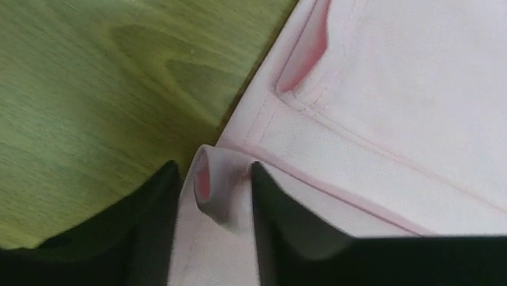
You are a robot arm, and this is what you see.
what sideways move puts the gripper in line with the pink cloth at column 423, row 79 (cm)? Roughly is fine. right: 9 cm
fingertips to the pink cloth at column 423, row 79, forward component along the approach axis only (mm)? about 44 mm
